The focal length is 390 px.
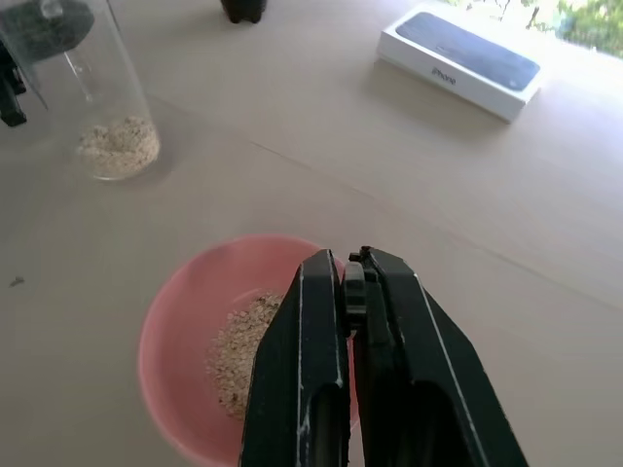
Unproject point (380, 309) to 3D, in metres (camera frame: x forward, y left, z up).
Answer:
(0.071, -0.013, -0.014)

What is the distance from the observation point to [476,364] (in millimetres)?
61

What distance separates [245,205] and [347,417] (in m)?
0.28

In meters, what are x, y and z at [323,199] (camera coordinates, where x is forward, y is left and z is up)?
(0.334, -0.015, 0.027)

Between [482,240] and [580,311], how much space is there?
0.09m

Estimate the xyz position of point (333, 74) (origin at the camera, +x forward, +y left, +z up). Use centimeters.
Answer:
(44.2, -3.1, 18.0)

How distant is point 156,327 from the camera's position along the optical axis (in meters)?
0.21

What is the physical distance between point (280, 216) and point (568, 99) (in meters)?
0.36

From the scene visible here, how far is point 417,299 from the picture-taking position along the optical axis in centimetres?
7.1

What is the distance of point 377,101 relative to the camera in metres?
0.42

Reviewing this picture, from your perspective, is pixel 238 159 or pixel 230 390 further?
pixel 238 159

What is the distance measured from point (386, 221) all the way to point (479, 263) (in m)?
0.08

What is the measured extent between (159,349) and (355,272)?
0.17m

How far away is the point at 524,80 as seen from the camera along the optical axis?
41.3 cm

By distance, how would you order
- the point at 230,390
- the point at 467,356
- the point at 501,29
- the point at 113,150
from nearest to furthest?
the point at 467,356 < the point at 230,390 < the point at 113,150 < the point at 501,29

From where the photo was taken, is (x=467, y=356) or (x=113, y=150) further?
(x=113, y=150)

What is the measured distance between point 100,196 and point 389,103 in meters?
0.30

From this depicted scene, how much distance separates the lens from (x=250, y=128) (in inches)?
15.04

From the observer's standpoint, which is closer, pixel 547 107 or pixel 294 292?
pixel 294 292

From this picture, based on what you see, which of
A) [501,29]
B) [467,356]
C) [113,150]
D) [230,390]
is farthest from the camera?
[501,29]

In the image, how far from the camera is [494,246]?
0.32m

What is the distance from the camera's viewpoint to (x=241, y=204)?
1.073 feet

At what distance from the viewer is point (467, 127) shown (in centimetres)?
40.1
